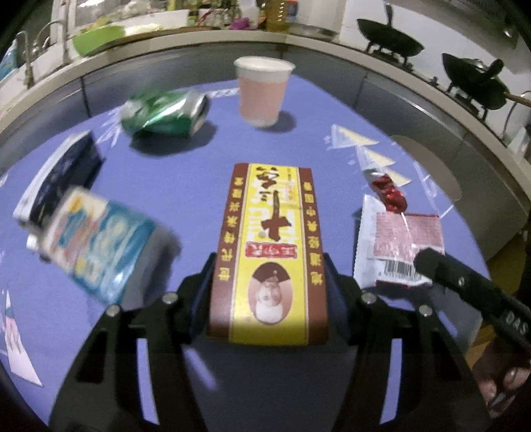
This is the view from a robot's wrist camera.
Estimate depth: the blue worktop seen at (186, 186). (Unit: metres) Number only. 0.171
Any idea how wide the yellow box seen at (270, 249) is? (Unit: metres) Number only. 0.057
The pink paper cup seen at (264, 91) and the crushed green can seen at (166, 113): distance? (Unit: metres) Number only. 0.108
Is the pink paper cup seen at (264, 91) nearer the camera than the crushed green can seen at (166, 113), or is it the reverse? crushed green can
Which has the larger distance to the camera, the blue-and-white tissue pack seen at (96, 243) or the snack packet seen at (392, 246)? snack packet
